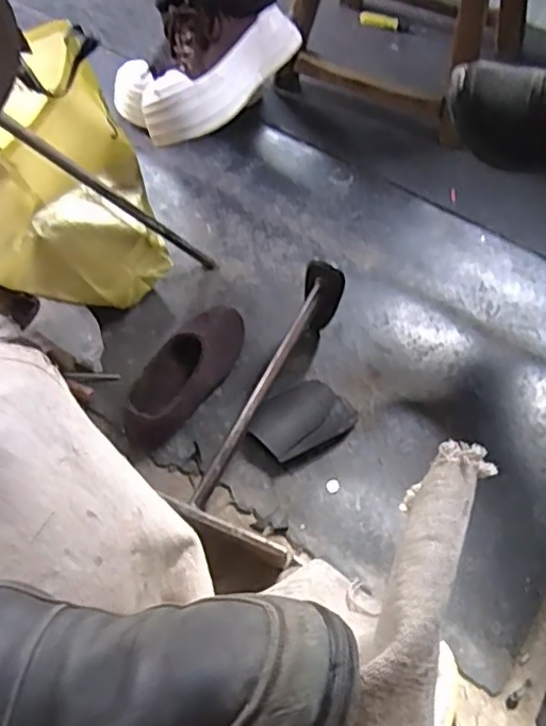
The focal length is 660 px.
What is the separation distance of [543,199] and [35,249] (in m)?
0.724

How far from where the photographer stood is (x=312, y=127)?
3.678ft

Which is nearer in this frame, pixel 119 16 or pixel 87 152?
pixel 87 152

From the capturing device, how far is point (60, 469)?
41.7 centimetres

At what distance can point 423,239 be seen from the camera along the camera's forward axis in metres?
0.997

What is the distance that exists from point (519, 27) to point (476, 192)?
1.218ft

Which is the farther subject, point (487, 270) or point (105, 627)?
point (487, 270)

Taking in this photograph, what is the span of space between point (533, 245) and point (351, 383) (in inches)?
14.39

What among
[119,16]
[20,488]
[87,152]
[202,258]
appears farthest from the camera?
[119,16]

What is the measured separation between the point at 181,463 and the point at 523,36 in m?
0.975

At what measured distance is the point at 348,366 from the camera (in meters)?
0.882

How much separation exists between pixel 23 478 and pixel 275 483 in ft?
1.427

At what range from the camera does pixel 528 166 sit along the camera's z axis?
31.85 inches

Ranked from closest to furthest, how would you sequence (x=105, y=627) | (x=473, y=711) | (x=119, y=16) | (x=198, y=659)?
(x=198, y=659), (x=105, y=627), (x=473, y=711), (x=119, y=16)

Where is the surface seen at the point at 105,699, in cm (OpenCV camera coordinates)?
(-5.8, 11.7, 22.5)

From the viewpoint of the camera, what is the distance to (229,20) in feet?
2.630

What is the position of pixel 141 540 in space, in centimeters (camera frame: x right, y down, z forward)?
(-9.1, 12.3, 45.2)

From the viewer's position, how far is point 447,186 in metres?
1.038

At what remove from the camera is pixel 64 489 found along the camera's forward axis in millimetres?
415

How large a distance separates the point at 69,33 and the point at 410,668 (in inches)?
28.92

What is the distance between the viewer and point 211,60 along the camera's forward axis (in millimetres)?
815

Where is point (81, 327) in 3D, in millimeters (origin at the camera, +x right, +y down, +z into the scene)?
(-242, -43, 836)

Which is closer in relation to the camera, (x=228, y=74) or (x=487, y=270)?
(x=228, y=74)
